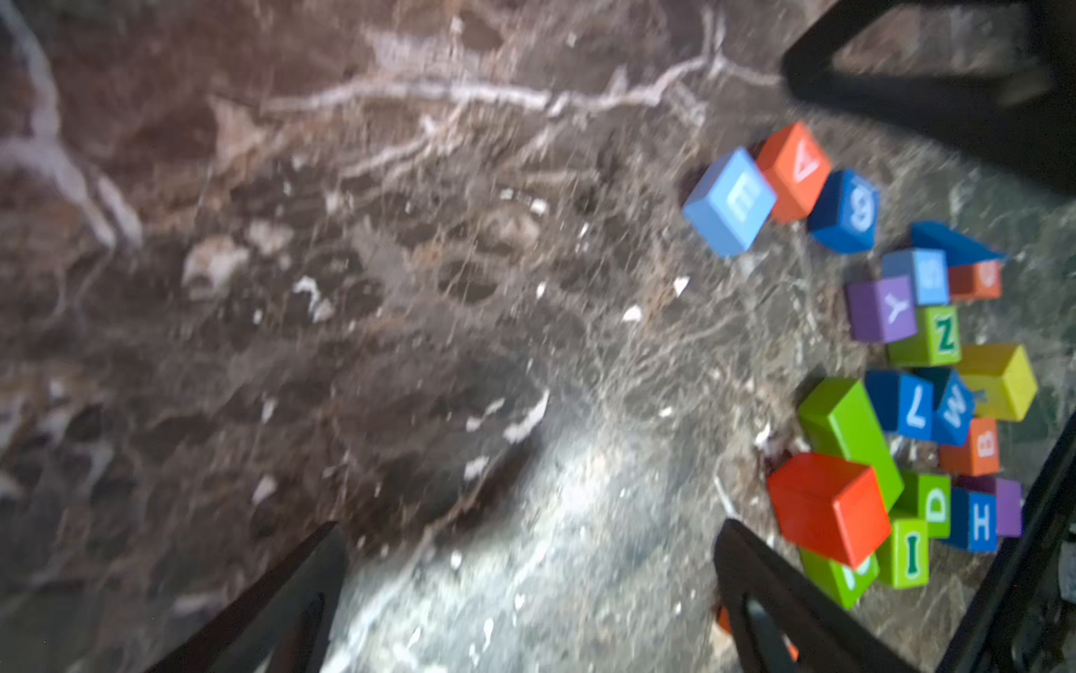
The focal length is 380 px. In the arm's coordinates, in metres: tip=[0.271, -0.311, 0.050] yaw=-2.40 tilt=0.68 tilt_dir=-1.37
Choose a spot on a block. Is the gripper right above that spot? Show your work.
Block: pixel (730, 202)
Spot straight below the gripper: (490, 499)
Offset right in the image ≈ 0.097 m
Offset up in the image ≈ 0.104 m
Image right, in the arm's axes = (cos(yaw), sin(yaw)) = (cos(-2.40), sin(-2.40)) = (-0.737, -0.675)
Image up, in the arm's axes = (-sin(yaw), cos(yaw)) = (0.675, -0.737)
Move = offset right · image right + offset up · image up = 0.097 · (-0.737, -0.675) + 0.104 · (0.675, -0.737) = (-0.001, -0.142) m
New position = tip + move = (0.271, -0.311) + (-0.001, -0.142) = (0.270, -0.453) m
Distance to move = √((-0.001)² + (-0.142)²) = 0.142 m
Lined up (within 0.02 m)? 0.142 ≥ 0.02, so no
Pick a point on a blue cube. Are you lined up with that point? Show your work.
Blue cube: pixel (842, 222)
Spot straight below the gripper: (490, 499)
Offset right in the image ≈ 0.170 m
Offset up in the image ≈ 0.105 m
Image right, in the arm's axes = (cos(yaw), sin(yaw)) = (cos(-2.40), sin(-2.40)) = (-0.737, -0.675)
Image up, in the arm's axes = (-sin(yaw), cos(yaw)) = (0.675, -0.737)
Move = offset right · image right + offset up · image up = 0.170 · (-0.737, -0.675) + 0.105 · (0.675, -0.737) = (-0.054, -0.192) m
New position = tip + move = (0.271, -0.311) + (-0.054, -0.192) = (0.217, -0.503) m
Distance to move = √((-0.054)² + (-0.192)²) = 0.199 m
Lined up (within 0.02 m)? 0.199 ≥ 0.02, so no
